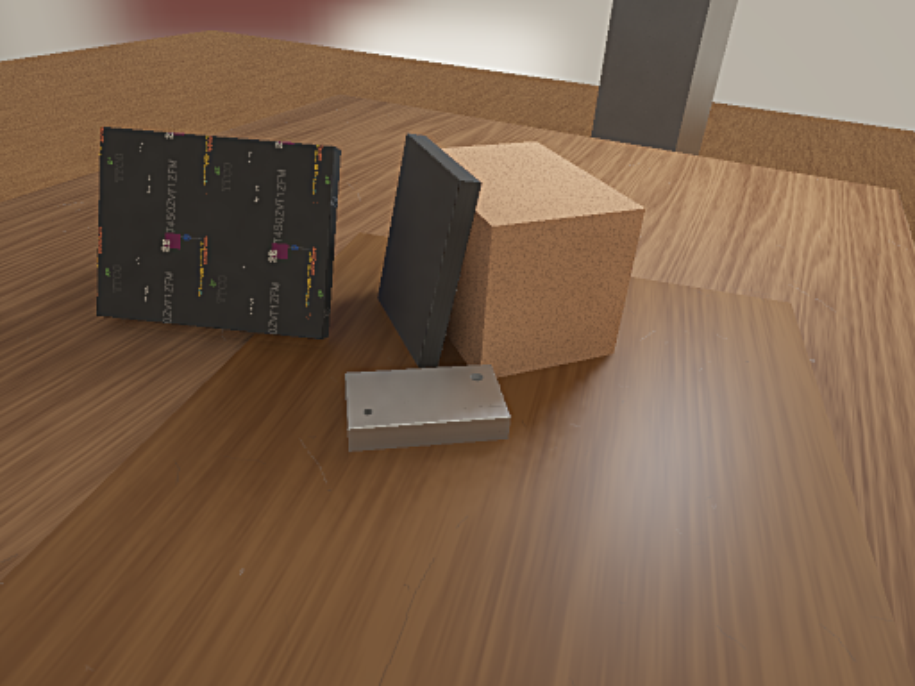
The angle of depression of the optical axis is 33°.
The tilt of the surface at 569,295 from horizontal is 90°.
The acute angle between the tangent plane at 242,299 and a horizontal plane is 64°.
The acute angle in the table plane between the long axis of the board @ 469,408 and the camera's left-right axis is 10°.
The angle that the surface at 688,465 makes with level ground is 0°.
